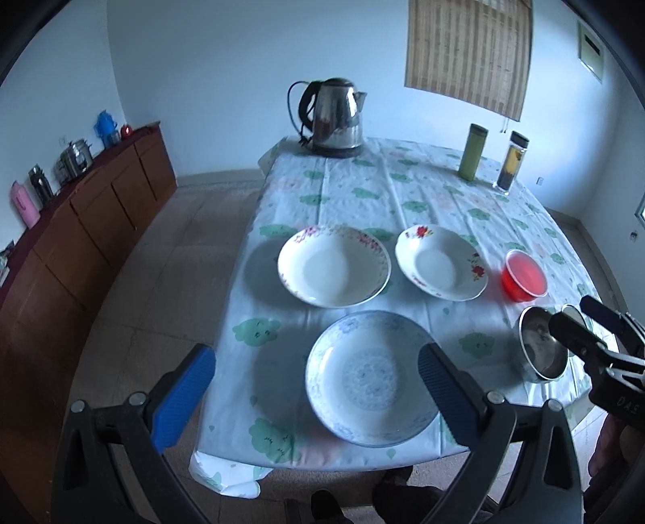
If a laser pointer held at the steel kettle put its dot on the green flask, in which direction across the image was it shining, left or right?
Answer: Right.
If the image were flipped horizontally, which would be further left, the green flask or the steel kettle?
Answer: The green flask.
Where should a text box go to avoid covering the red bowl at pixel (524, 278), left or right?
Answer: Left.
